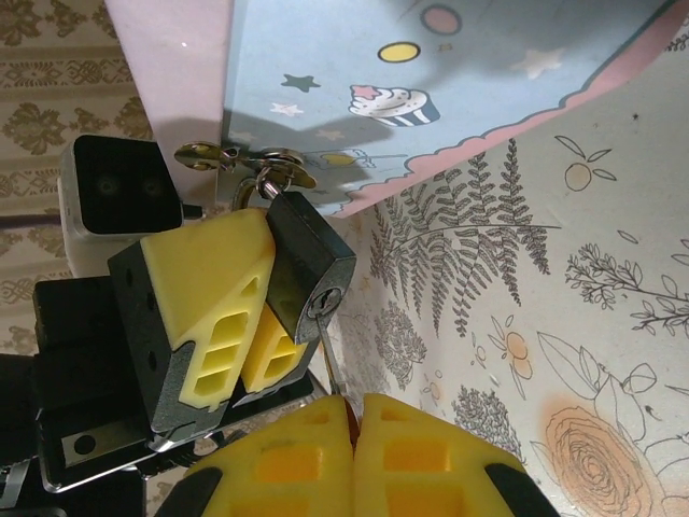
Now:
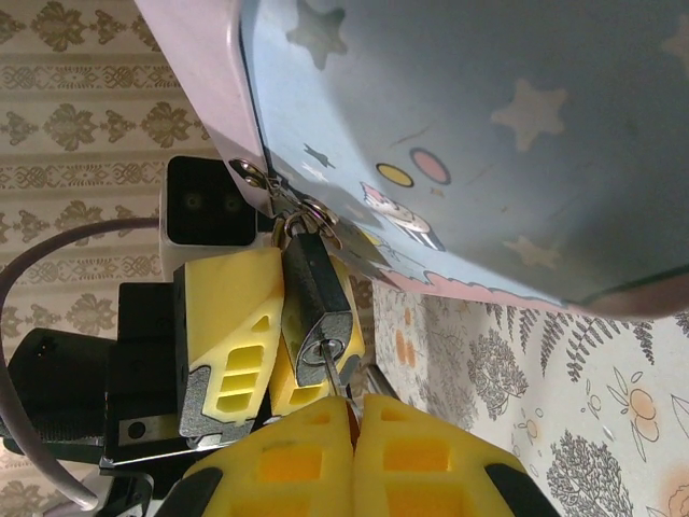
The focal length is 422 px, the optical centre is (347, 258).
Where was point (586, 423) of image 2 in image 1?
[476, 375]
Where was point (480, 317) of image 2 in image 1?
[379, 291]
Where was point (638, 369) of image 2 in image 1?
[510, 313]
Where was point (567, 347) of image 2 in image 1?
[453, 304]
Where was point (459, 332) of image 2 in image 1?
[364, 309]
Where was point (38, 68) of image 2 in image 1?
out of view
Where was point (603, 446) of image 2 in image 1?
[492, 393]
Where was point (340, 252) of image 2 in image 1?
moved
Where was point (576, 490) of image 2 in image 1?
hidden
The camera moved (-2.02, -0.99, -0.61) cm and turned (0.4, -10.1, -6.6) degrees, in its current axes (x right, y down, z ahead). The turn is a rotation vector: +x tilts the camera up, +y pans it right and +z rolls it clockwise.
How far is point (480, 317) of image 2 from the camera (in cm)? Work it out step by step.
In image 1: (379, 291)
Lens distortion: small
With the camera's turn undone = (379, 291) rotated by (-0.4, 10.1, 6.6) degrees = (451, 303)
Disparity in x = 451 - 480 = -29 px
Pixels from centre = 451 - 347 = 104 px
Depth = (focal length × move right - pixels from centre × move ahead) / disparity = (422 × (-2.02) - 104 × (-0.61)) / (-29) = (-852.44 - (-63.44)) / (-29) = -789 / (-29) = 27.2 cm
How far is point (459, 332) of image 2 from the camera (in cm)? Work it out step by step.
In image 1: (364, 309)
Lens distortion: small
With the camera's turn undone = (364, 309) rotated by (-0.4, 10.1, 6.6) degrees = (433, 319)
Disparity in x = 433 - 459 = -26 px
Pixels from centre = 433 - 347 = 86 px
Depth = (focal length × move right - pixels from centre × move ahead) / disparity = (422 × (-2.02) - 86 × (-0.61)) / (-26) = (-852.44 - (-52.46)) / (-26) = -799.98 / (-26) = 30.8 cm
